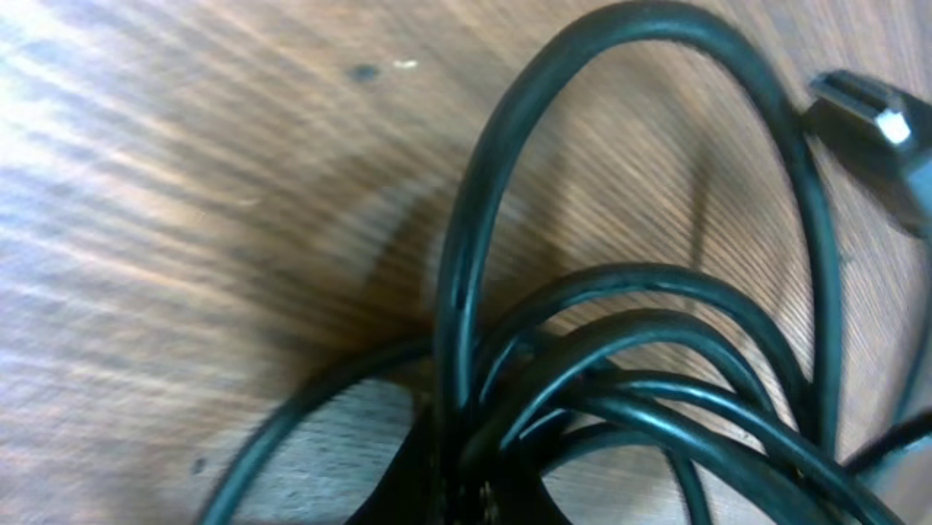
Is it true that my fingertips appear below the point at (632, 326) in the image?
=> yes
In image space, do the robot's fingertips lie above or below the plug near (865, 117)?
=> below
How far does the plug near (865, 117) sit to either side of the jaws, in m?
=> right 0.084 m
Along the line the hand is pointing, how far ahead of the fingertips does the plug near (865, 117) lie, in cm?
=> roughly 3.1 cm
